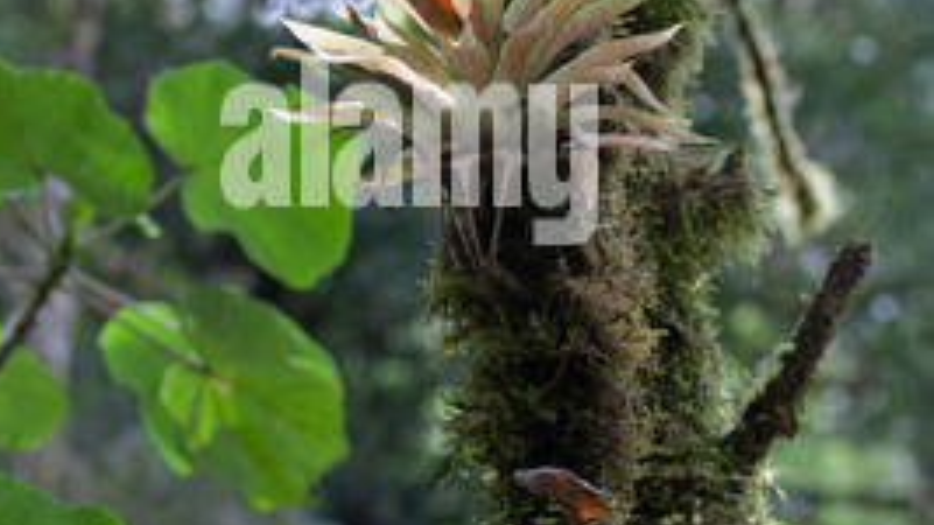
### please estimate depth for the green leaf at (232, 393)
[A] 2.0 meters
[B] 1.1 meters
[A] 2.0 meters

### Is the breadth of the green leaf at (232, 393) smaller than 0.1 meters?
[A] No
[B] Yes
[A] No

